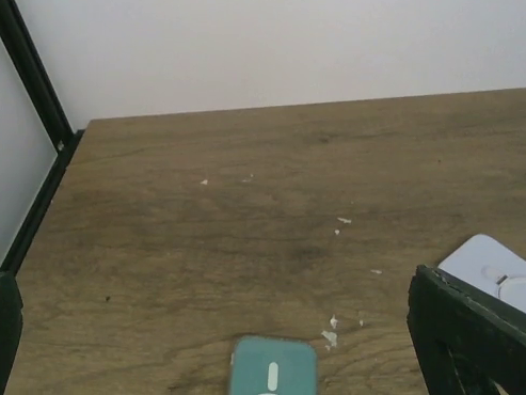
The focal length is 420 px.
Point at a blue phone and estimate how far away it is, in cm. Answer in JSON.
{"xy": [267, 366], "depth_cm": 36.0}
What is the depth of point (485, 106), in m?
0.60
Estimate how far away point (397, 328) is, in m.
0.38
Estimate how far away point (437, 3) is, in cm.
54.5
